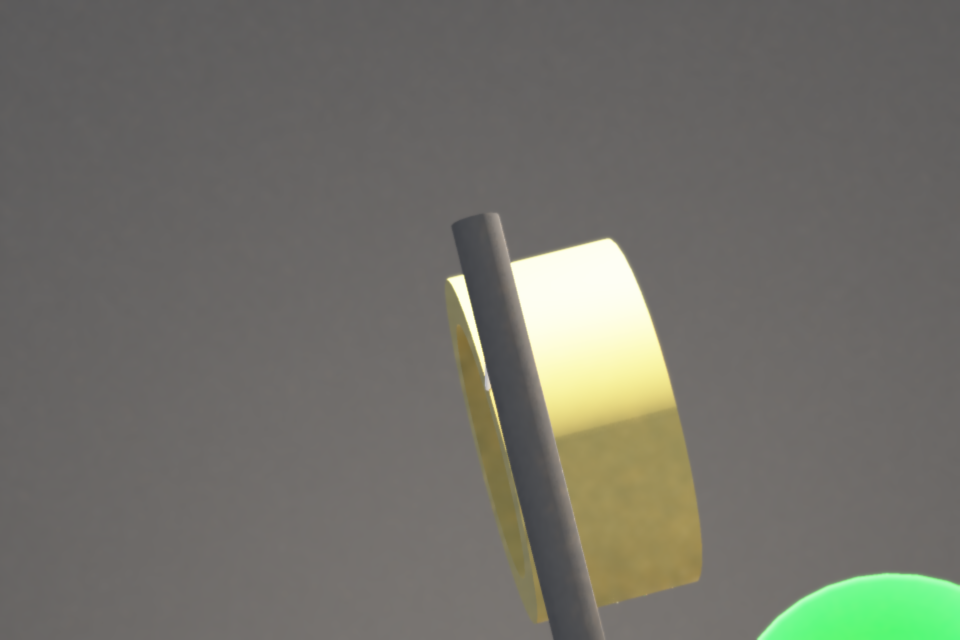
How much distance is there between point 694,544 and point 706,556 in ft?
3.314

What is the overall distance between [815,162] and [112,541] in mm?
566

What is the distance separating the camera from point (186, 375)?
5.777 feet

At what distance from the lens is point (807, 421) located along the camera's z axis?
5.706 ft

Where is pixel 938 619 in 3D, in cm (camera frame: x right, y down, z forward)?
(18.9, 12.3, 104.1)

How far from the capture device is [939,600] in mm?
1041

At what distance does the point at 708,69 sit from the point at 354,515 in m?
0.425

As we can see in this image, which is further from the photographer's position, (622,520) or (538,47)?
(538,47)

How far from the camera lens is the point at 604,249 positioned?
28.29 inches

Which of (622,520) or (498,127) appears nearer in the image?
(622,520)

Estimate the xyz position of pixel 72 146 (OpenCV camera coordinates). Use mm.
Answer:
(-295, -126, 1834)

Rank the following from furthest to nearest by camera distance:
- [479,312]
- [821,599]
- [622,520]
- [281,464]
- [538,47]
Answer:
1. [538,47]
2. [281,464]
3. [821,599]
4. [622,520]
5. [479,312]

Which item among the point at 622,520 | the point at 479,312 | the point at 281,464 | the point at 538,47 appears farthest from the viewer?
the point at 538,47

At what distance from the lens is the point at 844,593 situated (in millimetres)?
1041

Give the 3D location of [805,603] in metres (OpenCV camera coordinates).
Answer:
(0.134, 0.116, 1.038)

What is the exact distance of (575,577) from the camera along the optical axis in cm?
58.8

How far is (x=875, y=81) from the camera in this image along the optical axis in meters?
1.844

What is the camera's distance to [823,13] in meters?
1.867

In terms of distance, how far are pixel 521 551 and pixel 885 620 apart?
335mm

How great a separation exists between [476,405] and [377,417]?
0.982 metres

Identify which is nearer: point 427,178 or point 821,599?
point 821,599

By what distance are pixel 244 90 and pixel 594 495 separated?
1.202 m

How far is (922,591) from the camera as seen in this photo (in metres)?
1.041
